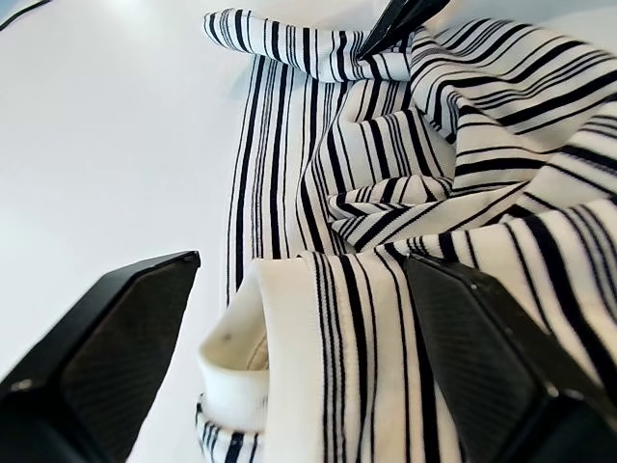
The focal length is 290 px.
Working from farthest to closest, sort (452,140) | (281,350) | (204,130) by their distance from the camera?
(204,130)
(452,140)
(281,350)

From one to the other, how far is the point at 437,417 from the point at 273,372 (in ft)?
0.163

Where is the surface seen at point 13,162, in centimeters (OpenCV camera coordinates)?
(-25.8, -7.4, 25.0)

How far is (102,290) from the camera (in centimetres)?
6.4

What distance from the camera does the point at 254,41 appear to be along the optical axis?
21.0cm

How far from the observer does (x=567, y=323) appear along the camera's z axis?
80mm

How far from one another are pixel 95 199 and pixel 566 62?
0.285 meters

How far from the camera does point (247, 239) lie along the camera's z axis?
0.152 metres

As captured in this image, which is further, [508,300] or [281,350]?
[281,350]

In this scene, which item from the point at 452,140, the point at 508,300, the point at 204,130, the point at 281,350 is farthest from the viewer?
the point at 204,130

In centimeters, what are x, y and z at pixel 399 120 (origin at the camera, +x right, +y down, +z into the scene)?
(5.0, -7.2, 16.5)

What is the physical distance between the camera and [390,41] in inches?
7.20

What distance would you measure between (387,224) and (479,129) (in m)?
0.067

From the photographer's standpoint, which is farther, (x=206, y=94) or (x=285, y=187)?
(x=206, y=94)

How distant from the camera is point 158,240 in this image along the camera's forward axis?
0.561 feet

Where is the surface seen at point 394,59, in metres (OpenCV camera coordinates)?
(0.052, -0.116, 0.179)

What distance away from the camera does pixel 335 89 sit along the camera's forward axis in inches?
7.64

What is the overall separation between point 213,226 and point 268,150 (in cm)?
5.5

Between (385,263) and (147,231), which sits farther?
(147,231)

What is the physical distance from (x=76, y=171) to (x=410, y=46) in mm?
249

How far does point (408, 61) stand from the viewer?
17.6 centimetres

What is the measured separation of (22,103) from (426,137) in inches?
15.65

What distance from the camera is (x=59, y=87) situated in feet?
0.939
